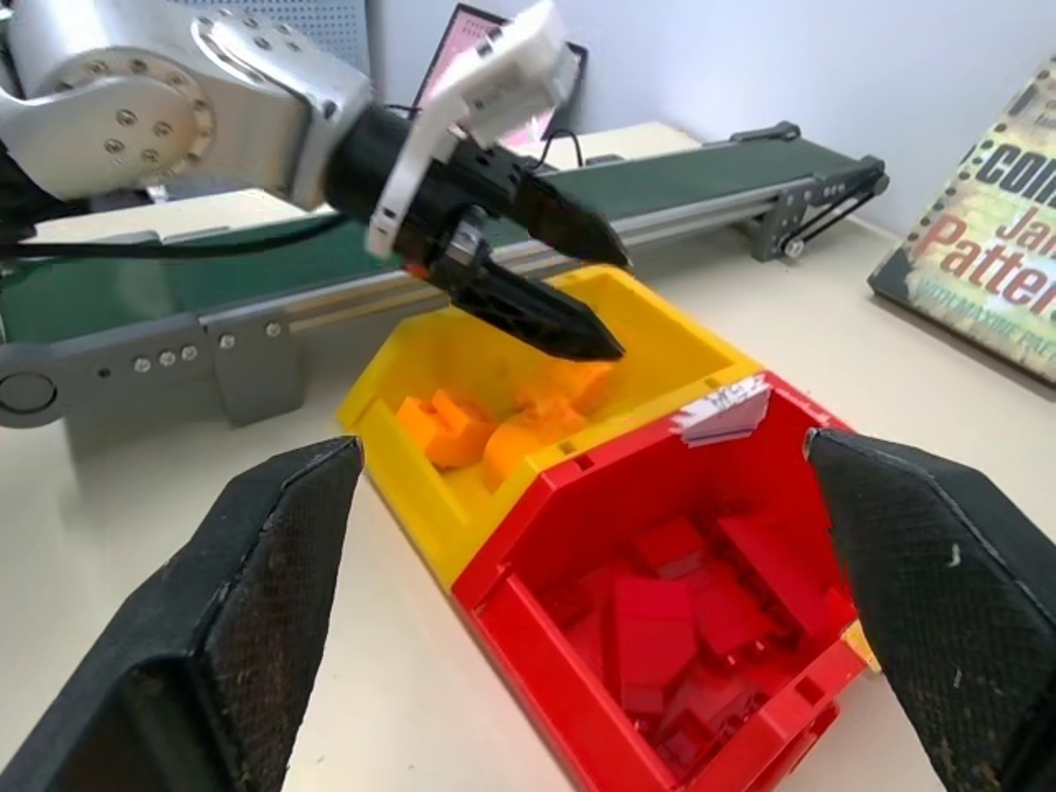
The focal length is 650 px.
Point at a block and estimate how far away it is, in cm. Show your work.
Pixel: (669, 548)
Opposite edges: (658, 524), (683, 575)
Apparent size = √((683 - 658)² + (575 - 524)²) = 57 px
Actual size ≈ 2.7 cm
Depth = focal length × actual size / apparent size = 650 × 2.7 / 57 = 30.8 cm
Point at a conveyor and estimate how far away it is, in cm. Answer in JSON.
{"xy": [96, 330], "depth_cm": 32.1}
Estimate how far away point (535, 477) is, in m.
0.265
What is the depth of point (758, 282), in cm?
57.0
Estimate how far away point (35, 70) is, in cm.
21.4
